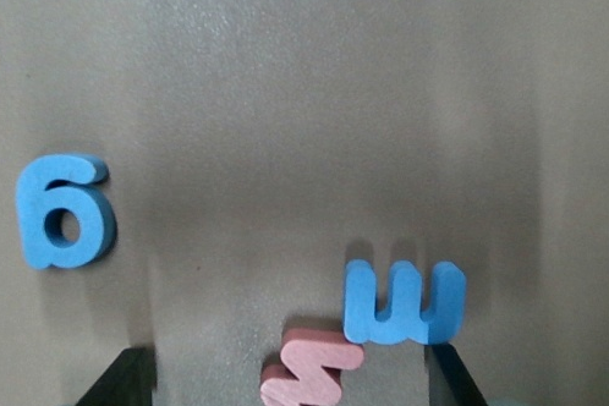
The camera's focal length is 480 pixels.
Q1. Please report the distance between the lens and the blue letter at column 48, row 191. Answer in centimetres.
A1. 13.2 cm or so.

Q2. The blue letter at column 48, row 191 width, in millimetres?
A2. Roughly 24 mm.

